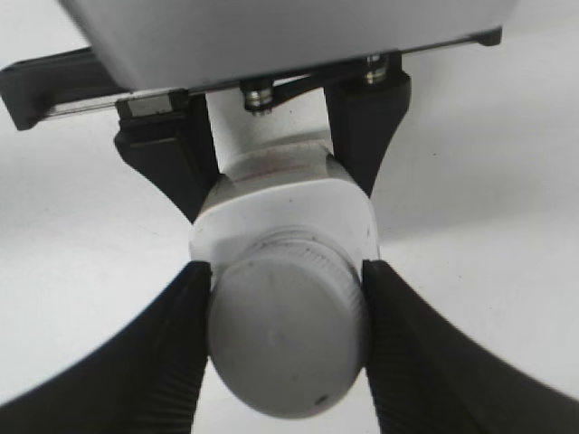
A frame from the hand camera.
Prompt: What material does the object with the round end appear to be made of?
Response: It appears to be made of plastic.

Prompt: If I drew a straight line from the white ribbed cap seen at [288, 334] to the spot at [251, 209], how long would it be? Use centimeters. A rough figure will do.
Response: Just about 4 cm.

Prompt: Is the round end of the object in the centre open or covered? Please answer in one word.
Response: Covered

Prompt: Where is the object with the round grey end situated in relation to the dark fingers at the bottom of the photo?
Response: It is between the two dark fingers.

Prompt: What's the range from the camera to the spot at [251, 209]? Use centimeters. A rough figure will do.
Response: Close to 13 cm.

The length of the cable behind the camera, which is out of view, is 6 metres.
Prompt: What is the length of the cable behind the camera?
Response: The cable behind the camera is 6 metres long.

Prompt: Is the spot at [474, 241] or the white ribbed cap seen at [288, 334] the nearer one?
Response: The nearer one is the white ribbed cap seen at [288, 334].

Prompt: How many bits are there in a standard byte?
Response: Eight bits

